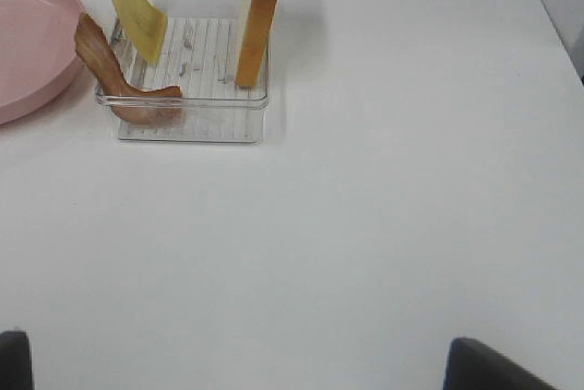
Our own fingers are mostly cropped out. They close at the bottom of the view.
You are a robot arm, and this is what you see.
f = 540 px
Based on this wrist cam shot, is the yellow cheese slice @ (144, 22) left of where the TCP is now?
yes
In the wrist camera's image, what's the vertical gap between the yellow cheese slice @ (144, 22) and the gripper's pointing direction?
7.2 centimeters up
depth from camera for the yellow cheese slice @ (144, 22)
49.8 centimeters
